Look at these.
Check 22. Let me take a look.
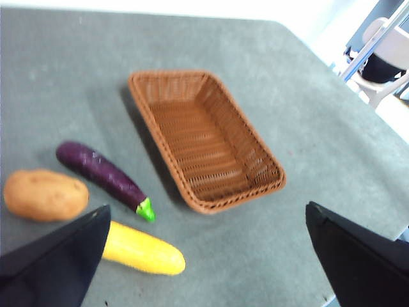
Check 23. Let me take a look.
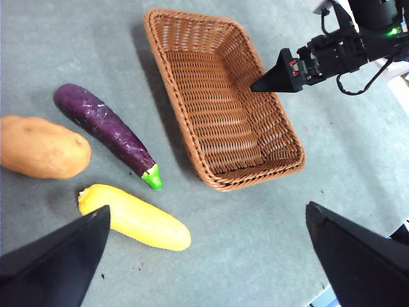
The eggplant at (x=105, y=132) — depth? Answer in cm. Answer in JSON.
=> {"result_cm": 34.6}
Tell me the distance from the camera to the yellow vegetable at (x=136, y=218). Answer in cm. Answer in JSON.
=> {"result_cm": 30.9}
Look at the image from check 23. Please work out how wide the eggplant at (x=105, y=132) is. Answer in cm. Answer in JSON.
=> {"result_cm": 3.6}
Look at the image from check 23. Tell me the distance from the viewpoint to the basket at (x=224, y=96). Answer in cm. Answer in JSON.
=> {"result_cm": 51.2}
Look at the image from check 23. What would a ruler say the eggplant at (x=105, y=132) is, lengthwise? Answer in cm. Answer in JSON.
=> {"result_cm": 15.5}
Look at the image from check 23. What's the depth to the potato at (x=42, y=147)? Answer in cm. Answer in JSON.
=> {"result_cm": 28.5}
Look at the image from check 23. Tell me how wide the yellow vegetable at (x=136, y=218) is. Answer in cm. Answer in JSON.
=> {"result_cm": 4.1}
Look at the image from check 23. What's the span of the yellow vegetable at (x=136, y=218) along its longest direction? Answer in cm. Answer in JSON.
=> {"result_cm": 13.6}
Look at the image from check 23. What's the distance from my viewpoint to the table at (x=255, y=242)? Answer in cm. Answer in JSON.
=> {"result_cm": 41.4}
